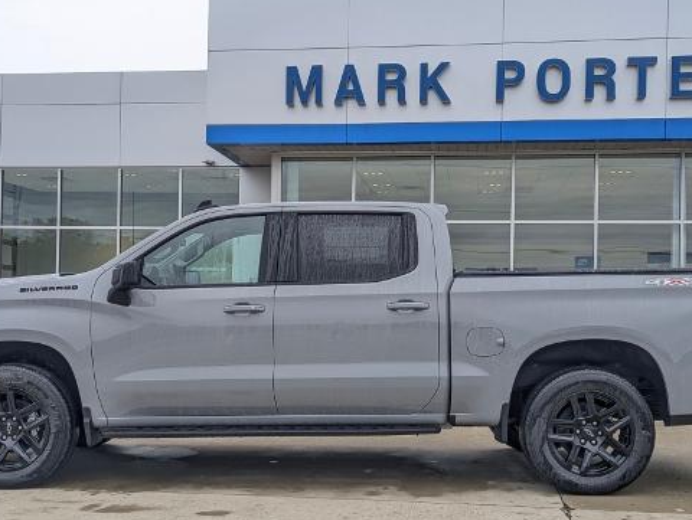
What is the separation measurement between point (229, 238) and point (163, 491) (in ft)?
6.15

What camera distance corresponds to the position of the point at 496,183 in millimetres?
15383

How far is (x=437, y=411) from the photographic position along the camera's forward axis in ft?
20.5

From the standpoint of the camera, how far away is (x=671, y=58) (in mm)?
13858

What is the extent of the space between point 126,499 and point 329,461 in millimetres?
1970

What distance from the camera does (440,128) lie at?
1424 centimetres

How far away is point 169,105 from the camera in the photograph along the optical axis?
1826 centimetres

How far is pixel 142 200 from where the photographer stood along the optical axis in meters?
18.8

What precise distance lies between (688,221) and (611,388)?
32.3 feet

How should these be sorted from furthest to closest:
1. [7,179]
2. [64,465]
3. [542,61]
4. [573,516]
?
[7,179]
[542,61]
[64,465]
[573,516]

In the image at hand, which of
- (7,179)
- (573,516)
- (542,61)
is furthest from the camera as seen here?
(7,179)

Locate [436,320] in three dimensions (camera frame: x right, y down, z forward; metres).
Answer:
(0.62, 0.42, 6.21)

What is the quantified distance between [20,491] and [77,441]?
0.58m

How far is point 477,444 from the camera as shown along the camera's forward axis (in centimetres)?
849

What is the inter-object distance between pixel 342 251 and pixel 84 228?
1374cm

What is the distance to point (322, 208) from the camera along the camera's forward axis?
657 centimetres

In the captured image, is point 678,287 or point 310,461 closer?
point 678,287

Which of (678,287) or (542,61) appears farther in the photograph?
(542,61)

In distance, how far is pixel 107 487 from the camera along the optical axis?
21.2 feet

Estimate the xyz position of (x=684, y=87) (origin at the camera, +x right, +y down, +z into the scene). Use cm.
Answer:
(513, -262, 1380)

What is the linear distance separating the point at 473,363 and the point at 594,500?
1.23 metres

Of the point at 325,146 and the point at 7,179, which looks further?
the point at 7,179

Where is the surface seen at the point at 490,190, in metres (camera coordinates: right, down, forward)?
(2.47, -1.18, 15.39)
